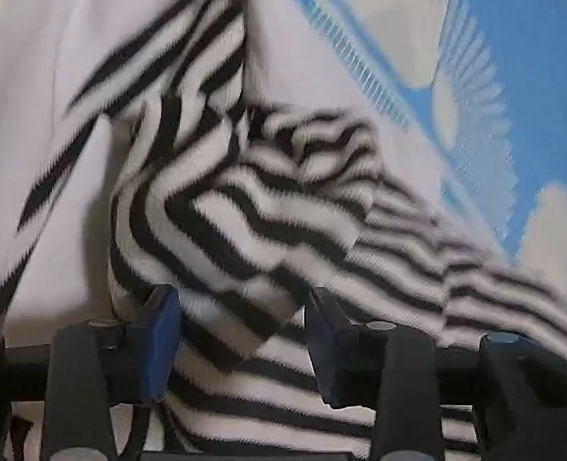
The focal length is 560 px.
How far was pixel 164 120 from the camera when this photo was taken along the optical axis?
0.605 feet

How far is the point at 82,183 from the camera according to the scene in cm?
17.3

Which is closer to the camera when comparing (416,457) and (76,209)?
(416,457)

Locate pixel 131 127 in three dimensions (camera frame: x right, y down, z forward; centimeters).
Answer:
(-5.2, -3.5, 18.4)

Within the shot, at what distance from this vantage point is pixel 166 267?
0.163 meters

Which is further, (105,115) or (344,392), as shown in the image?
(105,115)

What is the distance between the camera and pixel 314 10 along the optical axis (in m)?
0.273

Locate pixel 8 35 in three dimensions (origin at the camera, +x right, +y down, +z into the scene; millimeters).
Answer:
(-90, -62, 158)

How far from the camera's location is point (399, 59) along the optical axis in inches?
12.84

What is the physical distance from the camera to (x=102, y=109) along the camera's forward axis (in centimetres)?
17.9

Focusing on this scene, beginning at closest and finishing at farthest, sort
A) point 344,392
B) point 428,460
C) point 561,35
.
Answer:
point 428,460
point 344,392
point 561,35

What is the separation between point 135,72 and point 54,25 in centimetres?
3.4

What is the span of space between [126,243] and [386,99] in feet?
0.663

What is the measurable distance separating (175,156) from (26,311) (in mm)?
70

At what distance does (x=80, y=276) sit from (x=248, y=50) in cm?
10.7

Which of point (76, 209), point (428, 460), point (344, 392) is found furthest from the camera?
point (76, 209)

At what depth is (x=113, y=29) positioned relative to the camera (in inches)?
7.13

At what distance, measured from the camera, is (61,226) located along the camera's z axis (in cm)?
16.7

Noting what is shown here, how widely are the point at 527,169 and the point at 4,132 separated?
427 mm

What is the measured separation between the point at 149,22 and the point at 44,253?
3.63 inches

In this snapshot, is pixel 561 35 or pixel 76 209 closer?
pixel 76 209

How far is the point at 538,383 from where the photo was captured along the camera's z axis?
0.085 m

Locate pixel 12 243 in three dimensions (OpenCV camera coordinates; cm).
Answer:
(-8.2, 0.6, 15.6)
